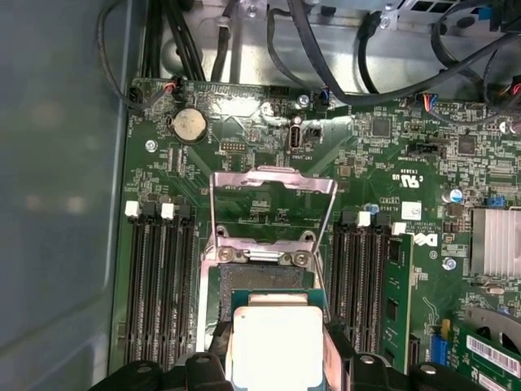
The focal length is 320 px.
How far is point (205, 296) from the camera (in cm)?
19.9
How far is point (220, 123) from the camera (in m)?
0.207
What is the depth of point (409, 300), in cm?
17.4
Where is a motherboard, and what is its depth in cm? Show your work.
Location: (383, 195)
Edge pixels: (120, 226), (515, 228)
Size in the image = sqrt((515 - 120)^2 + (228 - 226)^2) = 395 px
Real size: about 24.9 cm
Distance from the camera = focal length * real size / size in the image = 320 * 24.9 / 395 = 20.2 cm
